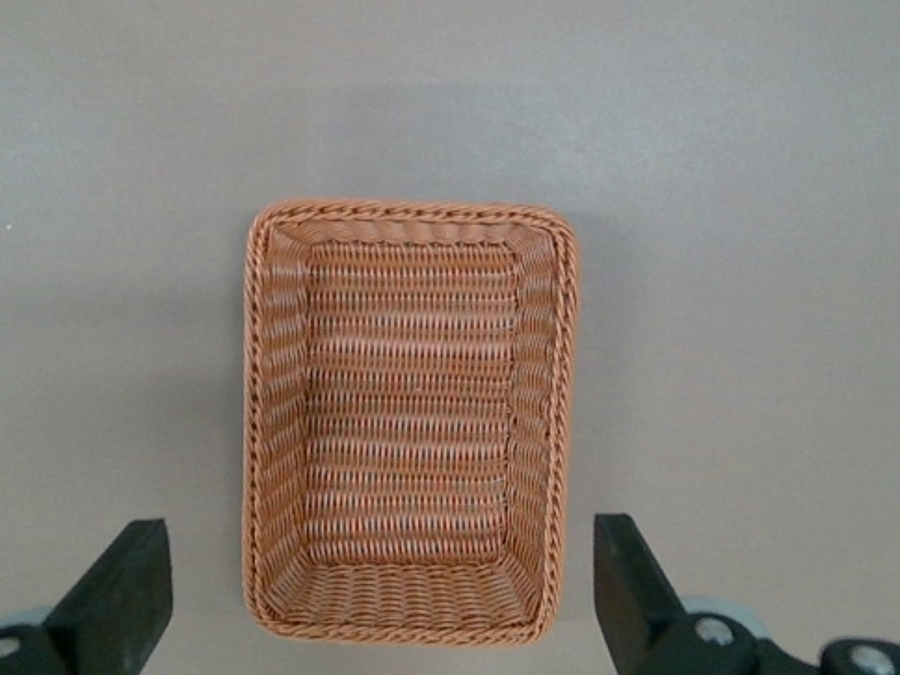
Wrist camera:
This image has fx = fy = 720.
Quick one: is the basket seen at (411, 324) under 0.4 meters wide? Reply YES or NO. YES
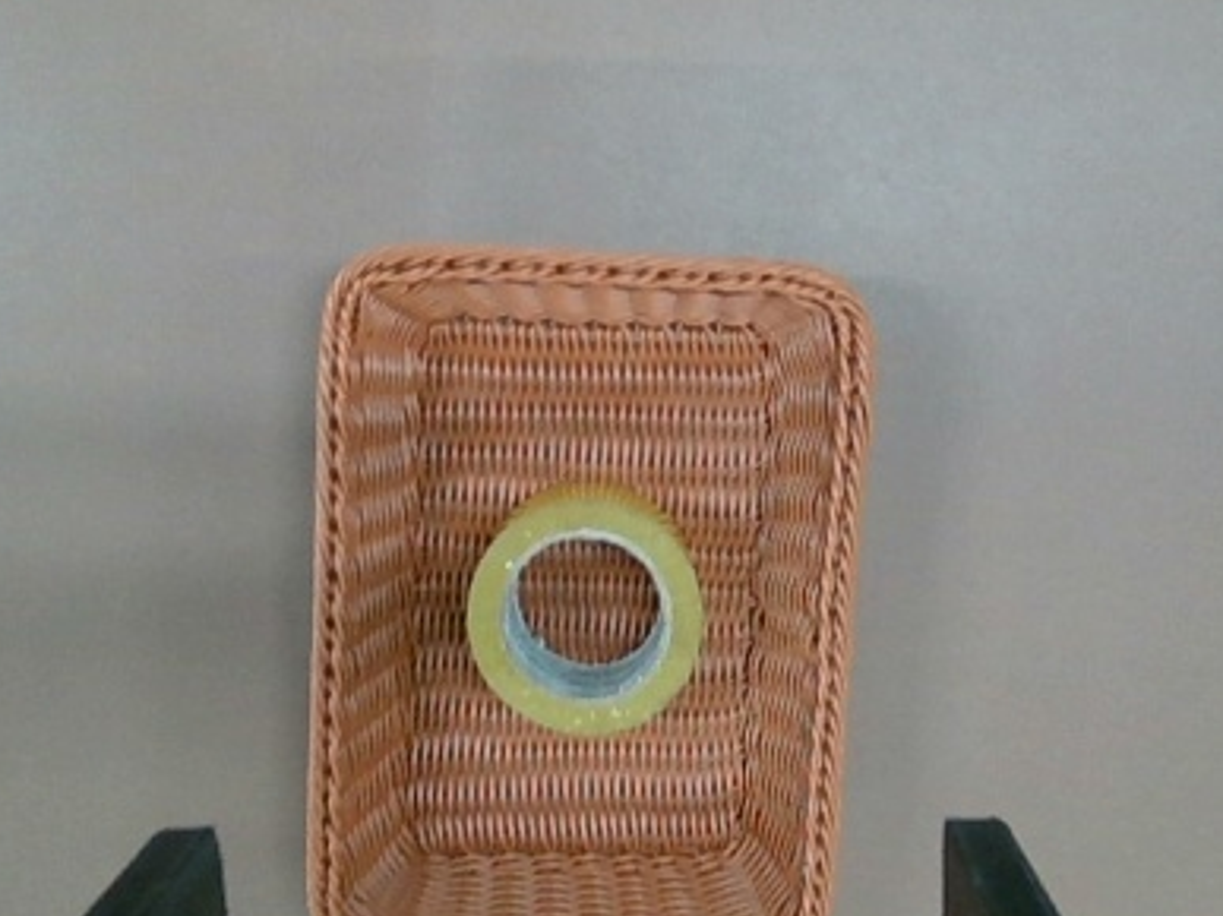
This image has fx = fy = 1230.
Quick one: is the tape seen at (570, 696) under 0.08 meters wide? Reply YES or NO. NO
